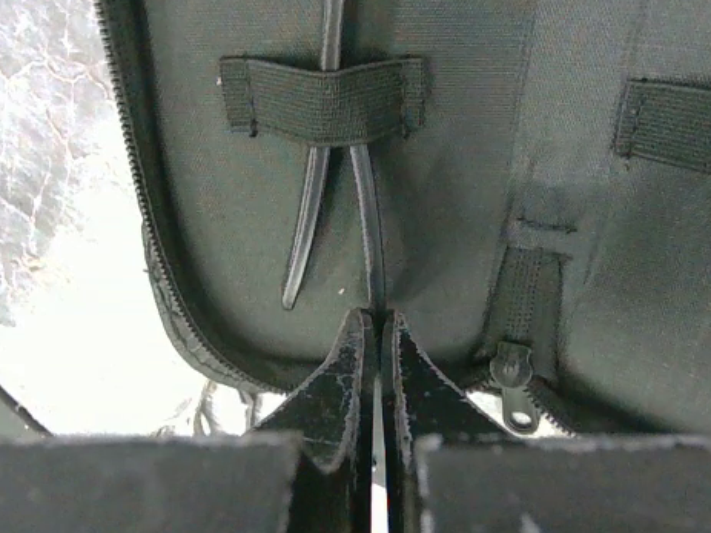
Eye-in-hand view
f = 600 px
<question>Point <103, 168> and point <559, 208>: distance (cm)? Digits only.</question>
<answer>15.8</answer>
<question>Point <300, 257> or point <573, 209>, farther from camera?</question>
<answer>point <300, 257></answer>
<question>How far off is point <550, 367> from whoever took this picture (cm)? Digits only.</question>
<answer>14.8</answer>
